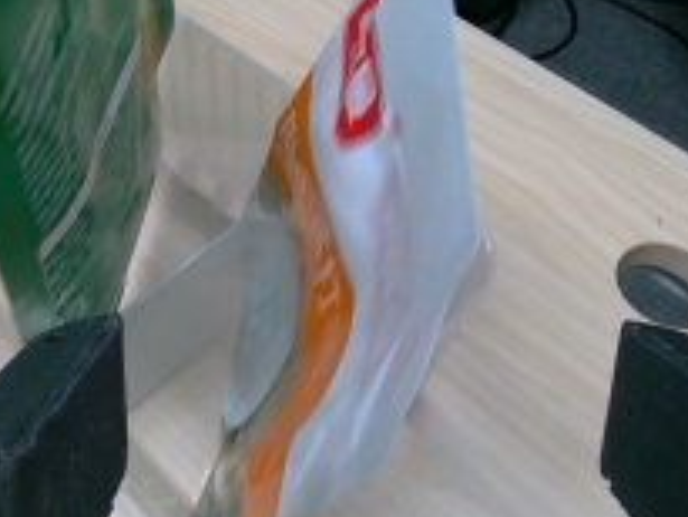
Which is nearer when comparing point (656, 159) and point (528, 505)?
point (528, 505)

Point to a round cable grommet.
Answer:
(666, 287)

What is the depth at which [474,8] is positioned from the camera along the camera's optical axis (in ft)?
4.921

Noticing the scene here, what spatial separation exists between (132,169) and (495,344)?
0.571ft

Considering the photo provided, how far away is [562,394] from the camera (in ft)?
1.038

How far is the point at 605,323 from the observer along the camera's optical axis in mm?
340

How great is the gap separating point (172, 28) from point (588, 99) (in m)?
0.244

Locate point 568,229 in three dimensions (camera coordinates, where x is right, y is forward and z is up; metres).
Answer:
(0.111, 0.372, 0.014)

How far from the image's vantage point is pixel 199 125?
340 mm

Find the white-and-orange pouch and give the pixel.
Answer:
(374, 223)

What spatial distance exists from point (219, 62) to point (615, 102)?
1.291 m

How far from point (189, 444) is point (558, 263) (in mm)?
194

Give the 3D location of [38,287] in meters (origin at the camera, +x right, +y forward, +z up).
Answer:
(-0.083, 0.193, -0.008)

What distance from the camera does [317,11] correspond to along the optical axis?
17.95 inches

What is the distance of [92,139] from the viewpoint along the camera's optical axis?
197 mm

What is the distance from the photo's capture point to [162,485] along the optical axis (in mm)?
276

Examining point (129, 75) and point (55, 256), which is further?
point (129, 75)

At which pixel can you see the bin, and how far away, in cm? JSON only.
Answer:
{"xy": [196, 109], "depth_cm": 33.3}

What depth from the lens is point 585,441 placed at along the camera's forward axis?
0.305m

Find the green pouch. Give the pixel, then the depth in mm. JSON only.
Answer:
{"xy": [28, 92], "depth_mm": 148}
